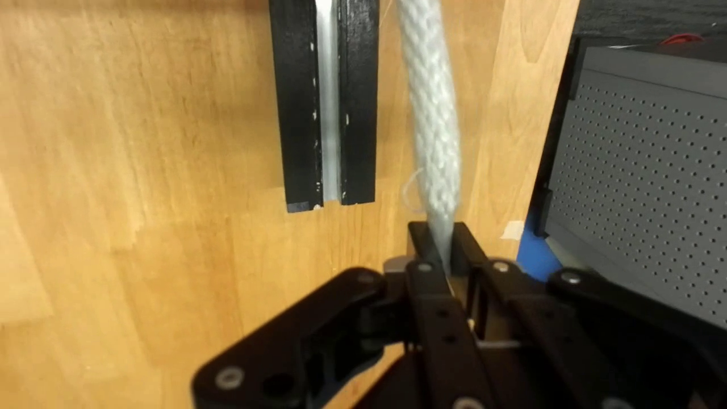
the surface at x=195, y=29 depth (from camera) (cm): 29
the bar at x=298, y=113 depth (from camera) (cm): 27
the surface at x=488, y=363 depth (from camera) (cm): 9
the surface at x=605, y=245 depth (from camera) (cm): 104
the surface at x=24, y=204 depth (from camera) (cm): 31
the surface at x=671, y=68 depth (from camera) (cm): 82
